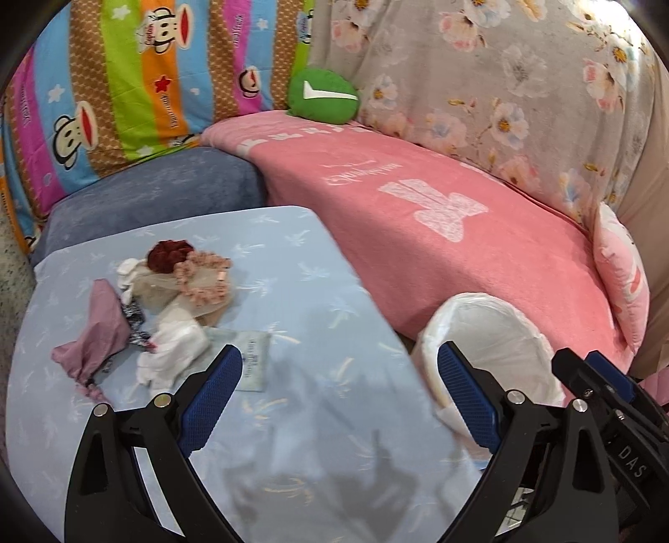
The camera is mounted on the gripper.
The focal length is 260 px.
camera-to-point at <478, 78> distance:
0.638 m.
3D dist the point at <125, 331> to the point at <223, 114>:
0.982 m.
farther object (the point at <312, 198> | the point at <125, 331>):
The point at <312, 198>.
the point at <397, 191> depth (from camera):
0.546 m.
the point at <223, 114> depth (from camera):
0.838 m.
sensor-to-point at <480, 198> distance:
0.632 m.
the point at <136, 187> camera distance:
0.553 m.
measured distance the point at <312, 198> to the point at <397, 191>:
0.195 m.
